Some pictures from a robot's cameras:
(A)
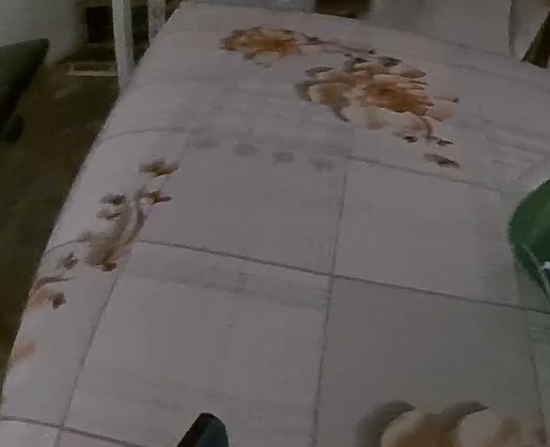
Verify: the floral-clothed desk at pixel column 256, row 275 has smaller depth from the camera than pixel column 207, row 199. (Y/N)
Y
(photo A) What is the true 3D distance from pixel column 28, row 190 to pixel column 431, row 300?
Pixel column 431, row 300 lies at a distance from pixel column 28, row 190 of about 1.092 metres.
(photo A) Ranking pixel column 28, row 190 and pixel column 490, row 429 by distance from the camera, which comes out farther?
Of pixel column 28, row 190 and pixel column 490, row 429, the camera is farther from pixel column 28, row 190.
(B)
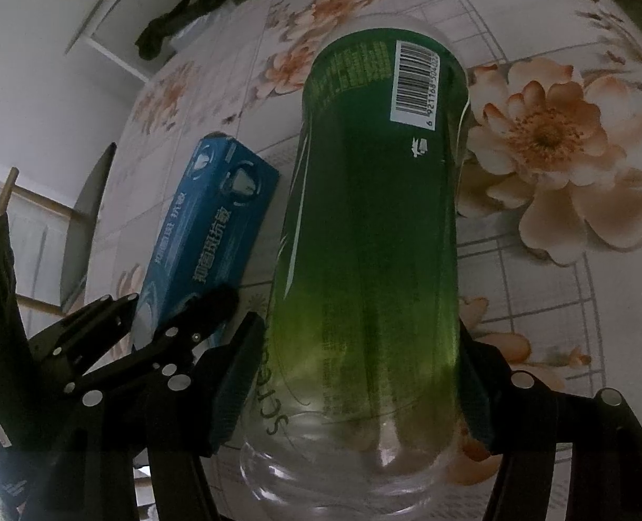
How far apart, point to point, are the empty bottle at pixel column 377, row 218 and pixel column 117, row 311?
A straight line from the empty bottle at pixel column 377, row 218 to pixel column 117, row 311 would be 0.168 metres long.
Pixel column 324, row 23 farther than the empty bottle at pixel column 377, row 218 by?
Relative to the camera, pixel column 324, row 23 is deeper than the empty bottle at pixel column 377, row 218 by 0.142 metres.
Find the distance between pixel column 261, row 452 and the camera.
Pixel column 261, row 452 sits 0.088 metres from the camera.
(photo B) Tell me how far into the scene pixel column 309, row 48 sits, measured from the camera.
From the lens, pixel column 309, row 48 is about 0.230 metres away.
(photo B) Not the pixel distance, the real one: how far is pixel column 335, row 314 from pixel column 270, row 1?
From pixel column 335, row 314 to pixel column 270, row 1 it is 0.424 metres.
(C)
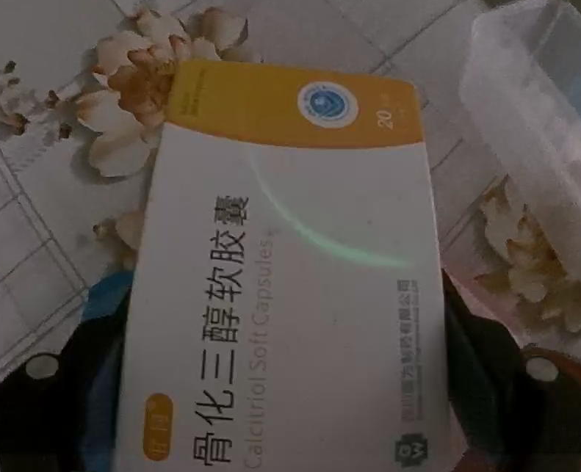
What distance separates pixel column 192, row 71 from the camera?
Pixel column 192, row 71 sits 0.114 metres from the camera.
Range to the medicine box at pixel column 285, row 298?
Looking through the camera, the medicine box at pixel column 285, row 298 is about 0.092 metres away.
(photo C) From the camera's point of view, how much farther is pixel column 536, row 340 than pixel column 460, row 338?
Measured from the camera, pixel column 536, row 340 sits behind pixel column 460, row 338 by 0.139 metres.
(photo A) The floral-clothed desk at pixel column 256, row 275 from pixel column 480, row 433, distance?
The distance from the floral-clothed desk at pixel column 256, row 275 to pixel column 480, row 433 is 0.122 metres.
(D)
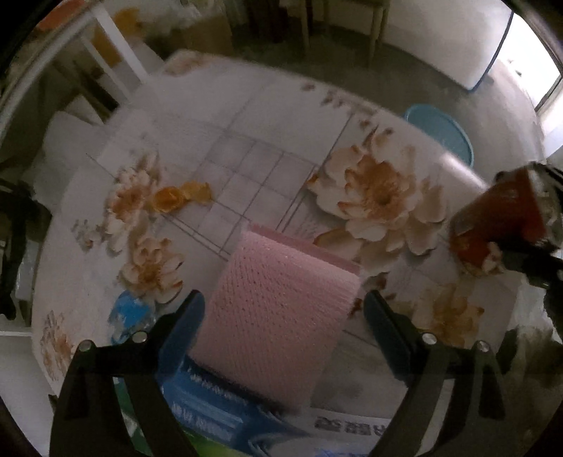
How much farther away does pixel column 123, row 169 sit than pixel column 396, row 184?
Depth-wise, pixel column 123, row 169 exceeds pixel column 396, row 184 by 0.041 metres.
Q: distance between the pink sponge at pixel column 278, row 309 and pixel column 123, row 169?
The actual distance between the pink sponge at pixel column 278, row 309 and pixel column 123, row 169 is close to 0.234 metres.
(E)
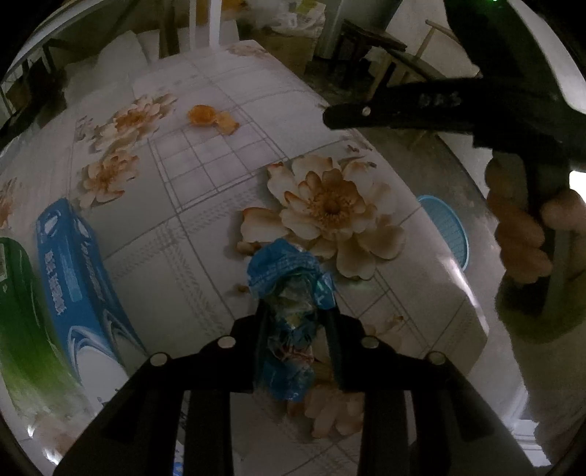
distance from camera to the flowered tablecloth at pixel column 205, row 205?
Measured from the camera, the flowered tablecloth at pixel column 205, row 205 is 0.152 metres away.
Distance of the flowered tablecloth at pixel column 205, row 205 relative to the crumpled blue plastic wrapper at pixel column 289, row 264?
The direct distance between the crumpled blue plastic wrapper at pixel column 289, row 264 and the flowered tablecloth at pixel column 205, row 205 works out to 0.089 metres.
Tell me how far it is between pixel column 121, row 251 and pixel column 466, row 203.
The 3D distance between pixel column 121, row 251 and pixel column 466, row 203 comes to 1.371 metres.
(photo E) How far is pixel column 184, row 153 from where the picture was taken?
Pixel column 184, row 153 sits 0.166 metres from the camera.
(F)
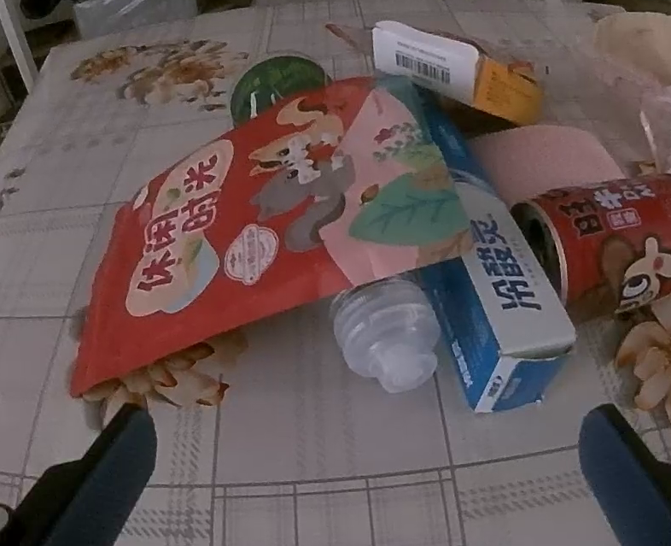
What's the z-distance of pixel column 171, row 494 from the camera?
From the viewpoint of this photo, pixel column 171, row 494 is 0.203 metres away.
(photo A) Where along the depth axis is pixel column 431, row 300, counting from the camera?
The image puts pixel column 431, row 300 at a depth of 0.209 metres.
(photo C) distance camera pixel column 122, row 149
The image puts pixel column 122, row 149 at a depth of 0.205 metres.
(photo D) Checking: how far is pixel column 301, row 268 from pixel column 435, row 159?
The vector from pixel column 301, row 268 to pixel column 435, row 159 has a length of 0.166 metres.
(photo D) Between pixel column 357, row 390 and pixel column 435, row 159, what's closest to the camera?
Comparing how far pixel column 357, row 390 and pixel column 435, row 159 are from the camera, the nearer is pixel column 357, row 390.
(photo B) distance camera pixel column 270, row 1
Measured from the camera, pixel column 270, row 1 is 0.319 metres away.
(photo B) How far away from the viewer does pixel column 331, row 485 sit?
The depth of pixel column 331, row 485 is 0.079 metres.
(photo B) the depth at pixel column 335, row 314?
The camera sees pixel column 335, row 314 at a depth of 0.088 metres.
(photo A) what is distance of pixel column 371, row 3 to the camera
Relative to the camera, pixel column 371, row 3 sits at a depth of 0.986 metres.
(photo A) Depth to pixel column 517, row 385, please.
The camera is separated from pixel column 517, row 385 by 0.177 metres.
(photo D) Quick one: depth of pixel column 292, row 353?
From where the picture was taken, pixel column 292, row 353 is about 0.108 metres away.
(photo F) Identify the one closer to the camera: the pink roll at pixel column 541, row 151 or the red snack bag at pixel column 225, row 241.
Depth-wise, of the pink roll at pixel column 541, row 151 and the red snack bag at pixel column 225, row 241, the nearer is the red snack bag.
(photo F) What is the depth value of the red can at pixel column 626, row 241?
In camera coordinates, the red can at pixel column 626, row 241 has a depth of 0.201 metres.
